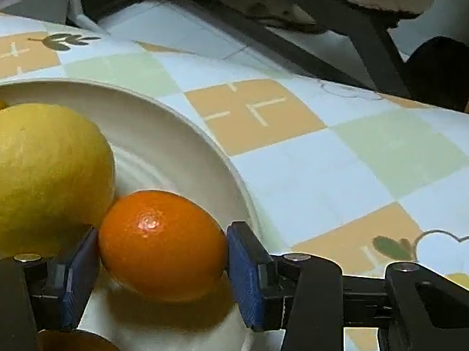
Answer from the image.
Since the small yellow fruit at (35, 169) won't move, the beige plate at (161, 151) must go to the left in the image to meet it.
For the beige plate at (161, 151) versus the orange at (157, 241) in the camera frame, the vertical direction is up.
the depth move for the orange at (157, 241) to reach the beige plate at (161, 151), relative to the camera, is farther
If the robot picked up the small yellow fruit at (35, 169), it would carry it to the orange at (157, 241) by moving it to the right in the frame.
